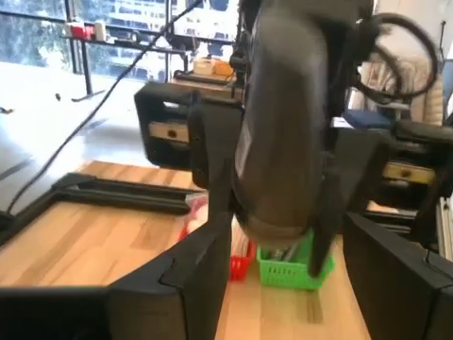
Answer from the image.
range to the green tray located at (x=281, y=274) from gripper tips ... 35.8 cm
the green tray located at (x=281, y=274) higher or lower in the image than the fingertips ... lower
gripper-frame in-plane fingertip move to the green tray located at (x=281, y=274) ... right 1.5 cm; down 23.4 cm
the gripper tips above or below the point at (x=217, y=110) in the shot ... below
